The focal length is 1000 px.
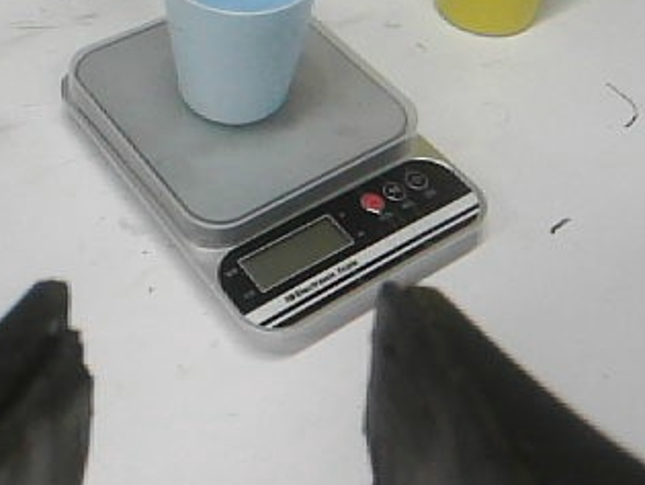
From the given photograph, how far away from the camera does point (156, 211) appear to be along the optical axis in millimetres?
481

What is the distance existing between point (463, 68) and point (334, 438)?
26.0 cm

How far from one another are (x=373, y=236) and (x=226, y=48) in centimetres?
11.4

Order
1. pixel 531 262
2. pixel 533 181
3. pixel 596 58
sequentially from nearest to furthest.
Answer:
1. pixel 531 262
2. pixel 533 181
3. pixel 596 58

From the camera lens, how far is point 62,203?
1.650 ft

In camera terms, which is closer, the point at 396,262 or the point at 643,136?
the point at 396,262

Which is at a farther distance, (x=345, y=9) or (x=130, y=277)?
(x=345, y=9)

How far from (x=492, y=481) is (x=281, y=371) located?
371 millimetres

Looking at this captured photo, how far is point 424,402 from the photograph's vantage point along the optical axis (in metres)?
0.105

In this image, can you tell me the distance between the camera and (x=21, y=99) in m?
0.547

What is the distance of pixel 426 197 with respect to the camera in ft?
1.648

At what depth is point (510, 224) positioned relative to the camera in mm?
527

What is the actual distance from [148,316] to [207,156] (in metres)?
0.081

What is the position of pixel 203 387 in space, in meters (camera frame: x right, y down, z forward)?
(-0.052, 0.063, 0.446)

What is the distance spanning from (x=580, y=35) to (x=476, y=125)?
116 millimetres

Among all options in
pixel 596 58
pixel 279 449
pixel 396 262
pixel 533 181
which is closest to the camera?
pixel 279 449

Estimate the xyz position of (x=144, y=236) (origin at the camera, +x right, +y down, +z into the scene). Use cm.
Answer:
(-8.8, -0.3, 49.5)

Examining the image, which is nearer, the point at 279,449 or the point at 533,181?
the point at 279,449

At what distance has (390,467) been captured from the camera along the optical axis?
0.380 feet

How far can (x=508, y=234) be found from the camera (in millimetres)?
521

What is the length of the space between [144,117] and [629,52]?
31.2cm

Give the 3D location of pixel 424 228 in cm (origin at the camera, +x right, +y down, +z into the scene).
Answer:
(4.9, -0.7, 49.1)

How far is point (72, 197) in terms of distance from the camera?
19.94 inches
